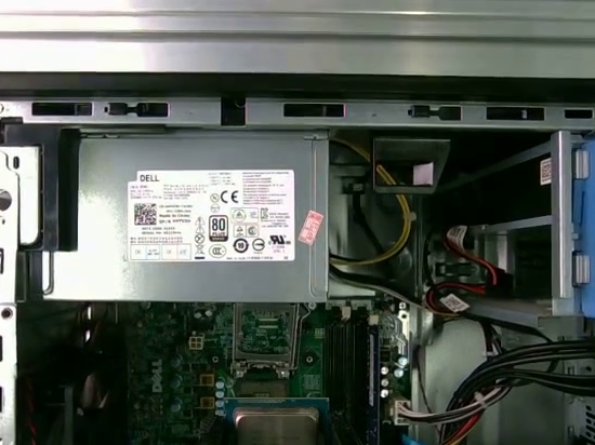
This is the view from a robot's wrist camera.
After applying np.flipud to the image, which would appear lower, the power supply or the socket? the power supply
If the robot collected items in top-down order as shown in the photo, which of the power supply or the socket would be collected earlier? the power supply
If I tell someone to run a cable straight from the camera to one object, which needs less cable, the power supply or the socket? the power supply
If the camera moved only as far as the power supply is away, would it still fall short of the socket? yes
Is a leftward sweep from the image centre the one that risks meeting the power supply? yes
